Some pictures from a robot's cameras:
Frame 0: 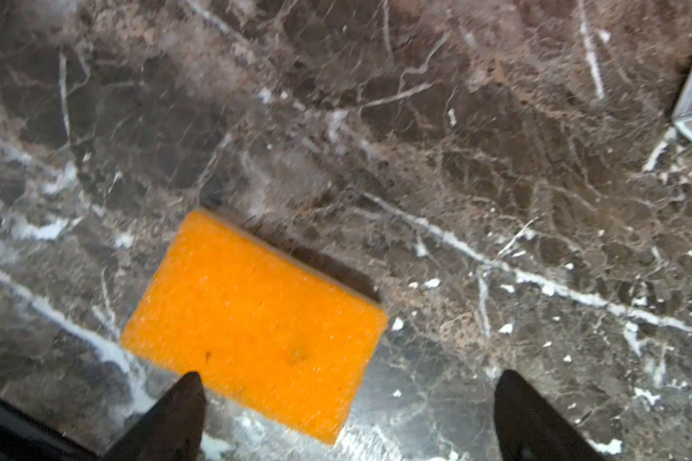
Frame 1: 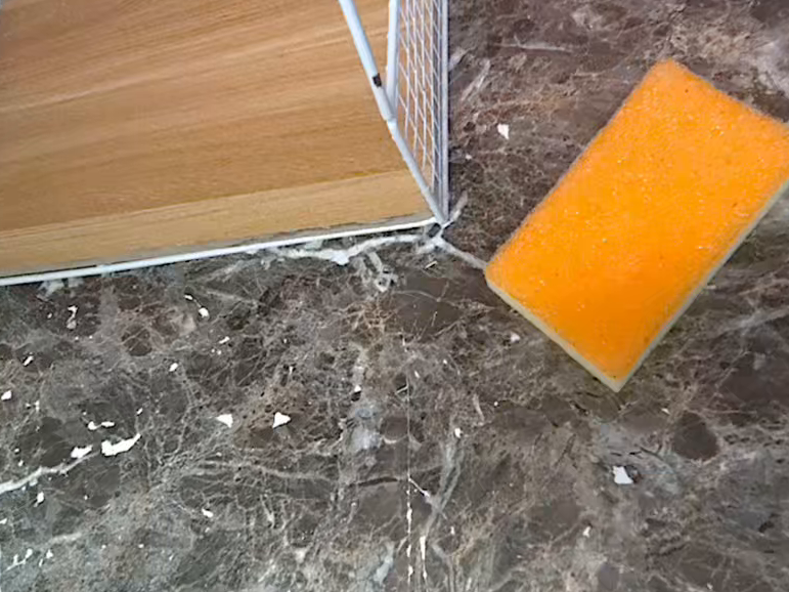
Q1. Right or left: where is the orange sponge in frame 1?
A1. Right

